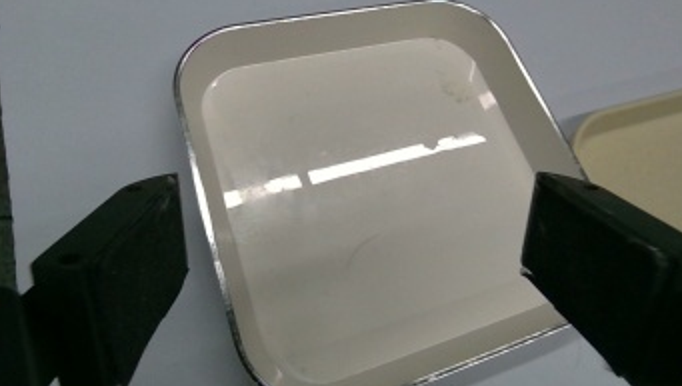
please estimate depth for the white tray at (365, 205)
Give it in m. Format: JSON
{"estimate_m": 0.176}
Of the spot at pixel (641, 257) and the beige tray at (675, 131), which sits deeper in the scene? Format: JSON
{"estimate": "beige tray at (675, 131)"}
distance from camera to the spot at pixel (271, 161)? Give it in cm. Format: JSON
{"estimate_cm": 17.7}
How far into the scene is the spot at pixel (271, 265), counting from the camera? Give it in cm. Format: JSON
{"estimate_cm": 16.0}
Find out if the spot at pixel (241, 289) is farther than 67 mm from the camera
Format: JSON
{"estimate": true}
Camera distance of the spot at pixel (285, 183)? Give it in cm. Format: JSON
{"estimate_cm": 17.4}
